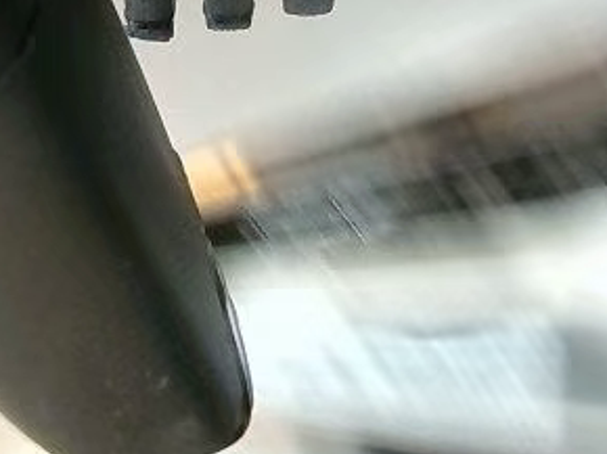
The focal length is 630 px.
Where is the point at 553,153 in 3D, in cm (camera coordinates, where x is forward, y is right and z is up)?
(17.0, 5.9, 1.9)

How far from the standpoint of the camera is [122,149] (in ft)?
0.204

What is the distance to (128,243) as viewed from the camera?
0.066 metres

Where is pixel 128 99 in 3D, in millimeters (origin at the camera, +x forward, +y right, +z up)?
(62, -18, 13)

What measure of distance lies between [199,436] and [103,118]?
50mm

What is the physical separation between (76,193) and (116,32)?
0.057ft

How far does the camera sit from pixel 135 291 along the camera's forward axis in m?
0.069

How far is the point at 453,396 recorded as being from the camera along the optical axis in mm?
209

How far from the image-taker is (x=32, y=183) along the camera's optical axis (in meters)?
0.056

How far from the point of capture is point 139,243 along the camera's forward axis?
67 mm

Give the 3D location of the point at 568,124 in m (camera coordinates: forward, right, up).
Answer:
(0.168, 0.062, 0.026)

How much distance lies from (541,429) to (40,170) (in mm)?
172

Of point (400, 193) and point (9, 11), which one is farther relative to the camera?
point (400, 193)

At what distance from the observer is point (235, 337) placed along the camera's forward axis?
9.5 centimetres

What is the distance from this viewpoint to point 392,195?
0.675ft

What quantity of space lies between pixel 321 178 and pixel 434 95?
0.051m

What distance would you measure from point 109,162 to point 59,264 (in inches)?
0.47

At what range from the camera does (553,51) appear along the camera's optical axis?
16.9 centimetres

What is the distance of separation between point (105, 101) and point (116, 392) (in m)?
0.038

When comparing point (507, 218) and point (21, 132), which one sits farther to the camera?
point (507, 218)

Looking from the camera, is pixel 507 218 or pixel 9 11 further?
pixel 507 218
